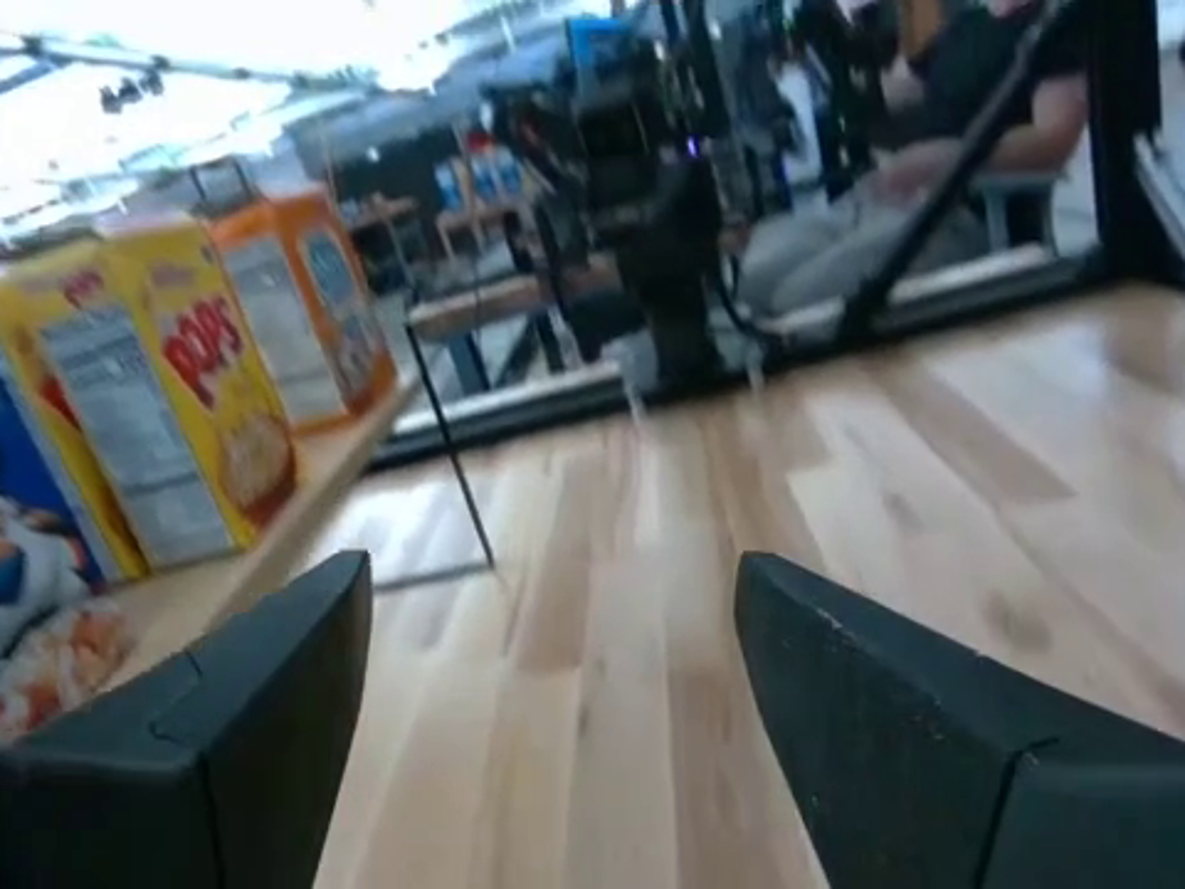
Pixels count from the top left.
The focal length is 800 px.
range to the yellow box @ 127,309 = 26.8 centimetres
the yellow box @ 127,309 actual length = 11.8 centimetres
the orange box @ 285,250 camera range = 40.2 centimetres
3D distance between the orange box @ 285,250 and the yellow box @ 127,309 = 14.5 centimetres
